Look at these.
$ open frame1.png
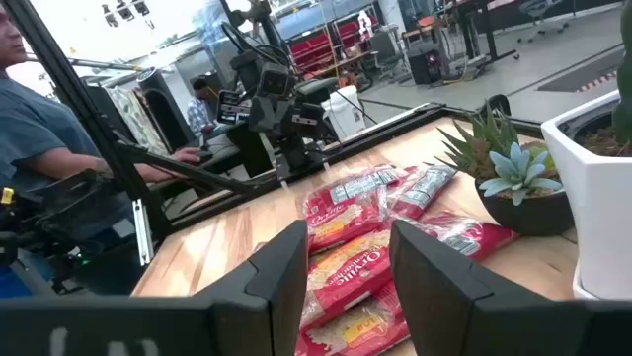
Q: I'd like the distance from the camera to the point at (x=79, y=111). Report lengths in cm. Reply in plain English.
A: It's roughly 59.2 centimetres from the lens.
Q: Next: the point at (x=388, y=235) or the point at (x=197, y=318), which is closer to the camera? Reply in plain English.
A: The point at (x=197, y=318), I think.
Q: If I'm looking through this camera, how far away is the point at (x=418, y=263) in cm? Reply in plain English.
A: Somewhere near 8.0 centimetres.
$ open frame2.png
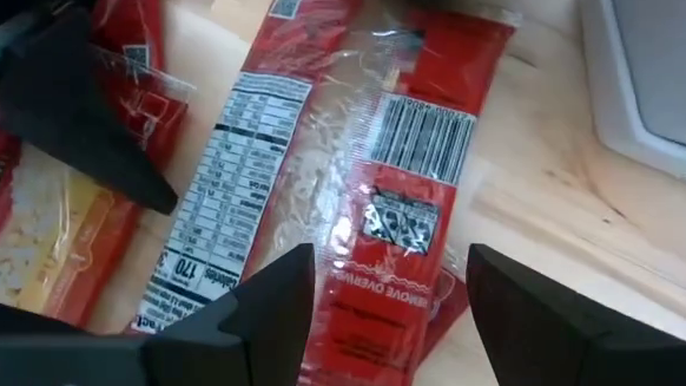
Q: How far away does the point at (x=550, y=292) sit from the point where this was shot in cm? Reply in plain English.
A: Somewhere near 7.3 centimetres.
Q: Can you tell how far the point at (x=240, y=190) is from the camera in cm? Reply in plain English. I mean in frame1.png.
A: Looks like 75.2 centimetres.
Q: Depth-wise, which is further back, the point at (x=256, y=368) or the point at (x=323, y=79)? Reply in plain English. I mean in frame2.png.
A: The more distant is the point at (x=323, y=79).
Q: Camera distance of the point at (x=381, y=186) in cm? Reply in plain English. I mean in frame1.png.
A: 48.8 centimetres.
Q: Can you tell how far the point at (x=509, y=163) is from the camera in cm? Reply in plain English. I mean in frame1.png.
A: Somewhere near 29.6 centimetres.
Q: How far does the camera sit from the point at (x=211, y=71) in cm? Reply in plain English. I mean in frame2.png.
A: 17.3 centimetres, roughly.
